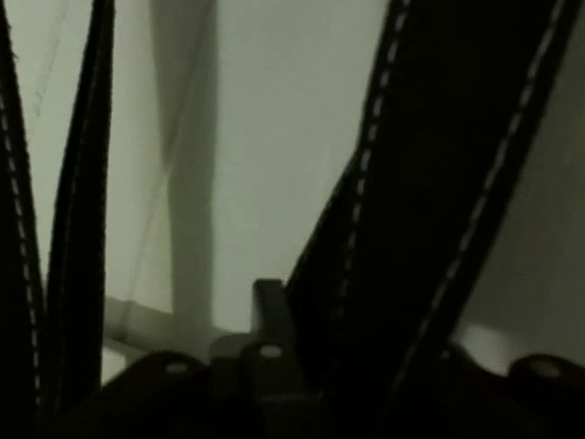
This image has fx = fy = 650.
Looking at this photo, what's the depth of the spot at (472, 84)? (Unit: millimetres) ~117 millimetres
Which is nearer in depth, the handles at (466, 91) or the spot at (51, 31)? The handles at (466, 91)
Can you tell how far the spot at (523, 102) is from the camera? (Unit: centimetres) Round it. ~12 centimetres
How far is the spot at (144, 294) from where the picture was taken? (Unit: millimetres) ~246 millimetres
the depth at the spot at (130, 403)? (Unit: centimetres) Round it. ~10 centimetres
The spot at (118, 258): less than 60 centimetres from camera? Yep
